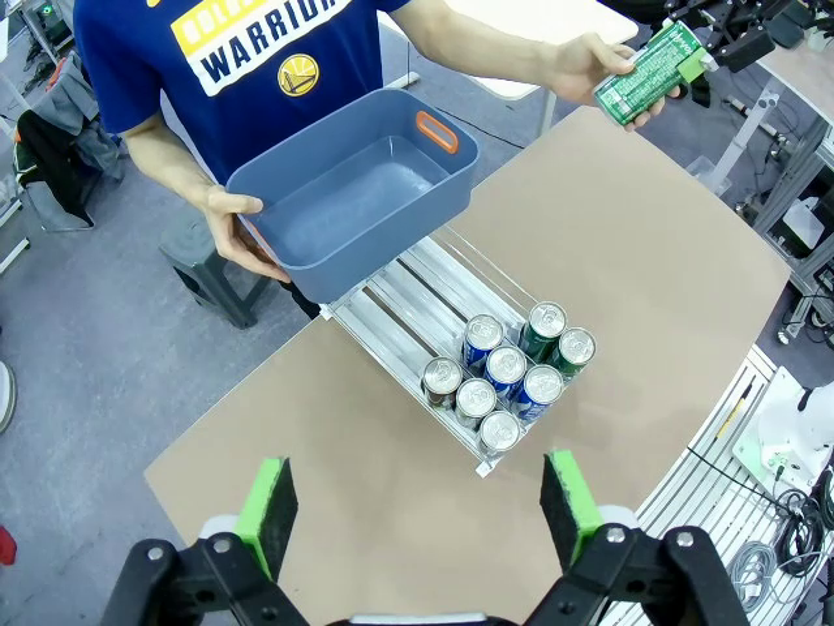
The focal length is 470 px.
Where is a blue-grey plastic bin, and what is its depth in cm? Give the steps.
Pixel: (378, 175)
Edge pixels: (265, 249), (449, 120)
Size in the image = √((449 − 265)² + (249 − 120)²) = 225 px
Actual size ≈ 29.8 cm
Distance = focal length × actual size / size in the image = 470 × 29.8 / 225 = 62.2 cm
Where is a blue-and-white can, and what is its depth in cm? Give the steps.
Pixel: (542, 387)
Edge pixels: (524, 380), (549, 405)
Size in the image = √((549 − 524)² + (405 − 380)²) = 35 px
Actual size ≈ 4.6 cm
Distance = focal length × actual size / size in the image = 470 × 4.6 / 35 = 61.8 cm
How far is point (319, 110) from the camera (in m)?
0.668
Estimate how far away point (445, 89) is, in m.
2.237
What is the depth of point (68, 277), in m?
1.901
